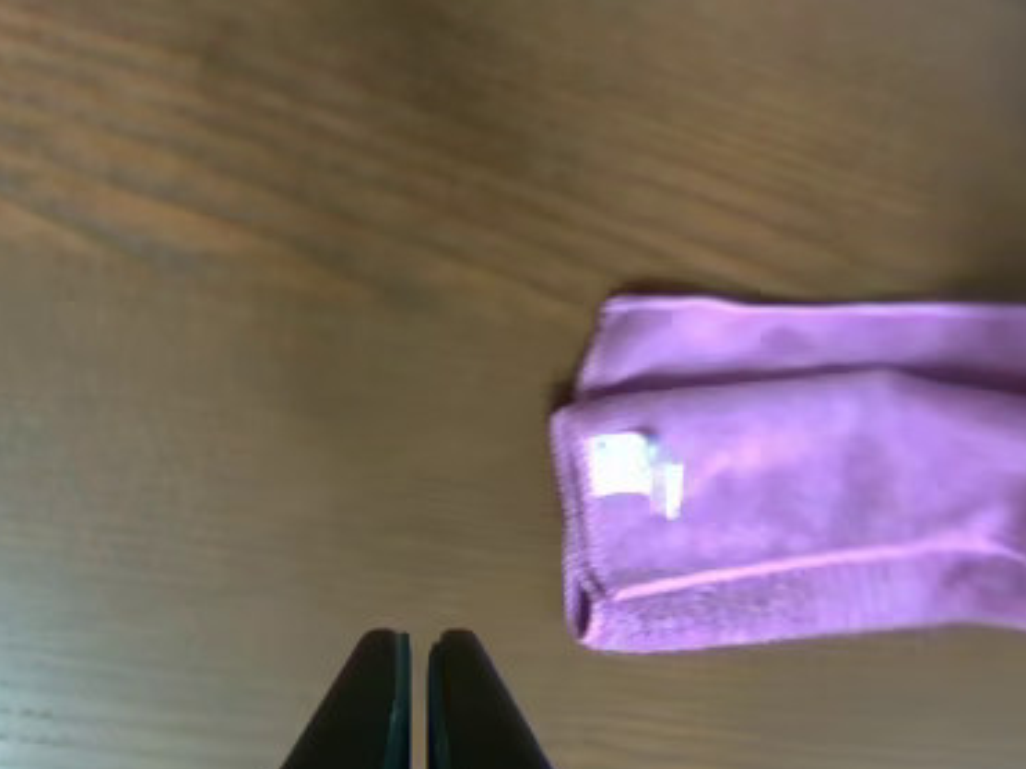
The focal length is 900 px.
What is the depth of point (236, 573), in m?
0.279
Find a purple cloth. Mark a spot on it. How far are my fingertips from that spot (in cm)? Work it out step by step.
Where the fingertips would meet: at (405, 675), depth ≈ 9.5 cm
Purple cloth: at (933, 455), depth ≈ 34.8 cm
Forward = object depth - fingertip depth = 34.8 - 9.5 = 25.3 cm
Right of the fingertips ≈ 20.3 cm
Down from the fingertips ≈ 0.4 cm
Total distance = √(forward² + right² + down²) = √(25.3² + 20.3² + 0.4²) = 32.4 cm
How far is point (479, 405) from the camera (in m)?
0.308
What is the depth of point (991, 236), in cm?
38.8
